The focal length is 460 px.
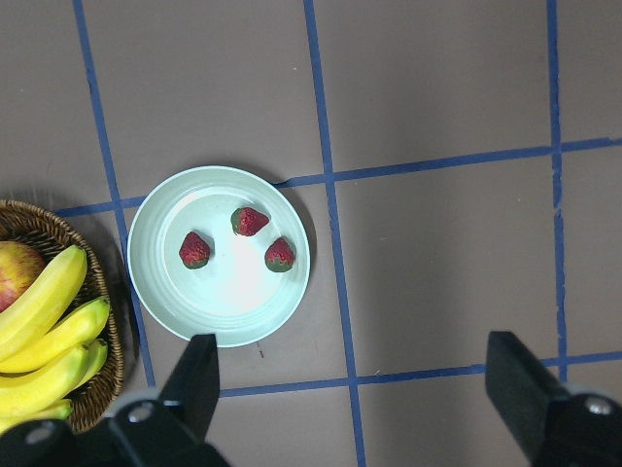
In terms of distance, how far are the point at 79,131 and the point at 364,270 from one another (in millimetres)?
346

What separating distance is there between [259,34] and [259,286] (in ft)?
0.87

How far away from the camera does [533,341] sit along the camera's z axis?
508 mm

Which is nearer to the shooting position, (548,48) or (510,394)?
(510,394)

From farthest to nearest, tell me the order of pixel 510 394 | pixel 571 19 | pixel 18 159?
pixel 18 159 > pixel 571 19 > pixel 510 394

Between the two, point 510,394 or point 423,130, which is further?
point 423,130

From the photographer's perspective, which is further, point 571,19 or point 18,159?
point 18,159

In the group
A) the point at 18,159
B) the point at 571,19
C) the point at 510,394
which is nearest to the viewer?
the point at 510,394

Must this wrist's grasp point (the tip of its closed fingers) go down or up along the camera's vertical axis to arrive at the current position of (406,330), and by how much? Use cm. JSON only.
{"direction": "down", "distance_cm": 7.2}

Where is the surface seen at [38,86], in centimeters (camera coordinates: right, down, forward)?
(-30.1, -15.6, 48.6)

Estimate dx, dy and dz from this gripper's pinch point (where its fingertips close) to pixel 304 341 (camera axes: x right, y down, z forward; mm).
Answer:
(-28, 87, 362)

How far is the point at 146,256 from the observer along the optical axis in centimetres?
49.6

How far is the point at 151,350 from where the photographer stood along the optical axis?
53.1 cm

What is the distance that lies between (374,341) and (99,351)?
299 millimetres

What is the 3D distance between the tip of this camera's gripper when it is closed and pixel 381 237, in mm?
343

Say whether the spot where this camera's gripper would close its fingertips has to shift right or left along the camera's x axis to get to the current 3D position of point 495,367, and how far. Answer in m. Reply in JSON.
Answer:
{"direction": "right", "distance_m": 0.042}

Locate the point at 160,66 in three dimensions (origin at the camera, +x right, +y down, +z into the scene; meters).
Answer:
(-0.166, -0.173, 0.476)

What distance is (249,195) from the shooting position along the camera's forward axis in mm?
485

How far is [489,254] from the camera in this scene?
49.4 centimetres

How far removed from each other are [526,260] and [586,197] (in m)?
0.09

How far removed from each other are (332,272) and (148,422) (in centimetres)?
41.3

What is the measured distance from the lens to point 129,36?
472mm

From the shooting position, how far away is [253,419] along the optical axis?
54.1 centimetres

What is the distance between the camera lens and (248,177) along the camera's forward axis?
18.43 inches

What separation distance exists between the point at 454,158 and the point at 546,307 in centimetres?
19.6

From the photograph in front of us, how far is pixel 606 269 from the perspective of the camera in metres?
0.49

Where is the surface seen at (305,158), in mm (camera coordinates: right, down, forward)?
(-14, -79, 485)
